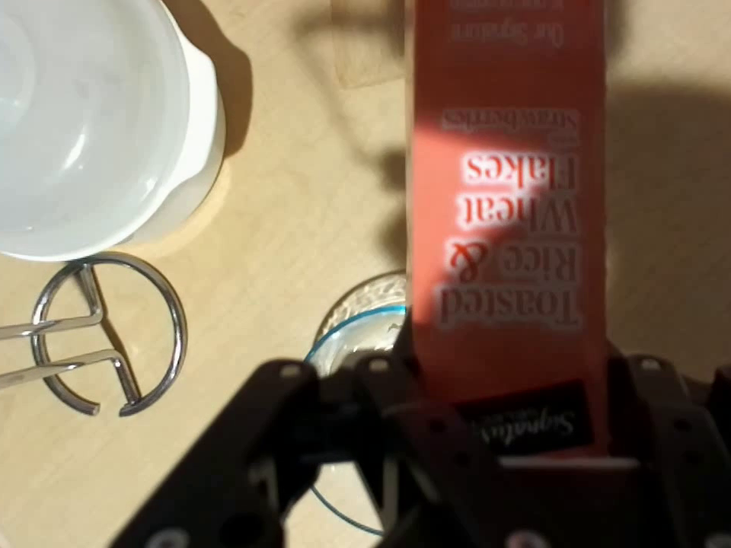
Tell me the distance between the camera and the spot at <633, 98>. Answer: 400 mm
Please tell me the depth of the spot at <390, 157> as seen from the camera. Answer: 432 mm
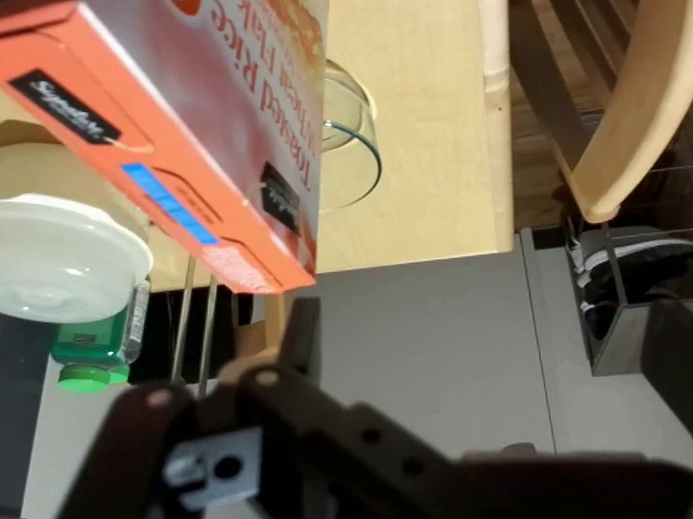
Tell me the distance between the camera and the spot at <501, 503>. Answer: 75 mm
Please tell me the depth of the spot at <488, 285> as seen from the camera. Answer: 2342 mm
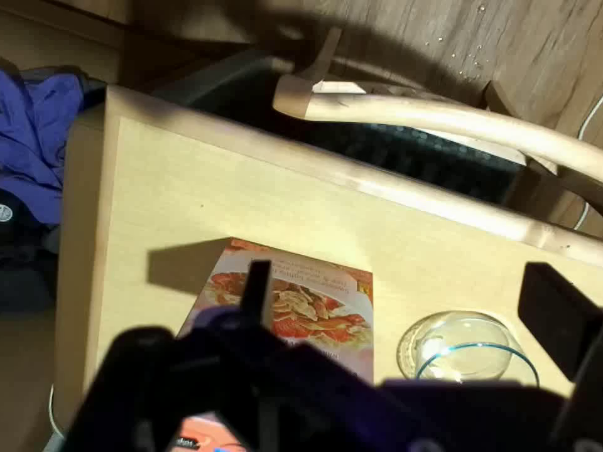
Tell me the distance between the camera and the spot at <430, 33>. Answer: 1330 mm
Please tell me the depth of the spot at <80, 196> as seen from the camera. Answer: 630 mm
